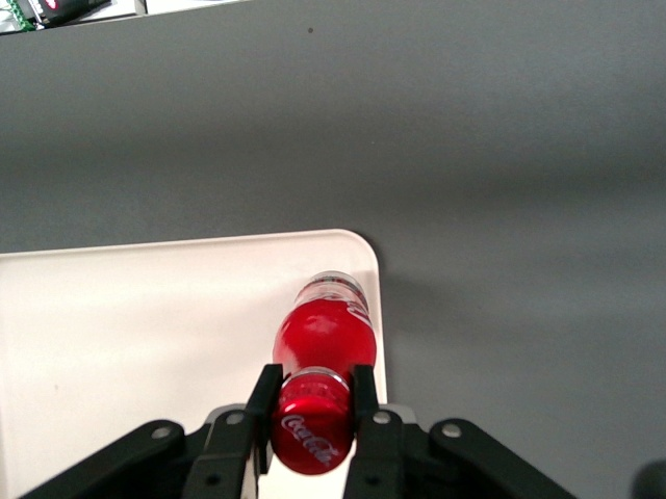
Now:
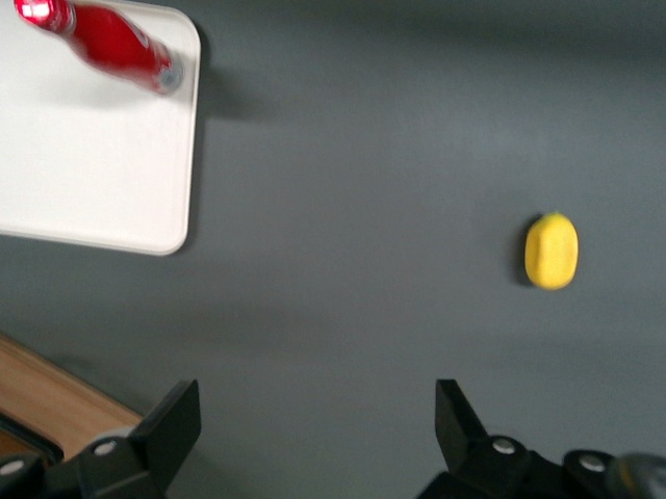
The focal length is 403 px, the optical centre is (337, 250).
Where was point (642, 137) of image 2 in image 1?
out of view
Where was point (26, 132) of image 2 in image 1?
[176, 404]
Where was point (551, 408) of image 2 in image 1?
out of view
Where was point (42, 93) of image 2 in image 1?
[189, 354]
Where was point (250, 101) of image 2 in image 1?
[444, 312]
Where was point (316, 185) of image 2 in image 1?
[550, 398]
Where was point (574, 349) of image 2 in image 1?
out of view
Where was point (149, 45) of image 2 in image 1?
[351, 308]
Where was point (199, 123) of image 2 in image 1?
[384, 351]
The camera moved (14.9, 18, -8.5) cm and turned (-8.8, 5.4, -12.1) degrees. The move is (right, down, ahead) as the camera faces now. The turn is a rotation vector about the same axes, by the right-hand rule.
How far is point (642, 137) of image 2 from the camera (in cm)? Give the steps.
Match in image 1: out of view, so can't triangulate
Estimated depth ≈ 45.7 cm
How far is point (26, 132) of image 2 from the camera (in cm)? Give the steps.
Match in image 1: (176, 404)
Lens distortion: small
Corrected for the turn = (176, 404) rotated by (8.8, -5.4, 12.1) degrees = (115, 302)
Shift in y = 302 - 132 = 170 px
Pixels from centre = 302 - 250 = 52 px
Depth = (focal length * move down - pixels from centre * move ahead) / shift = (403 * 18 - 52 * (-8.5)) / 170 = (7254 - (-442)) / 170 = 7696 / 170 = 45.3 cm
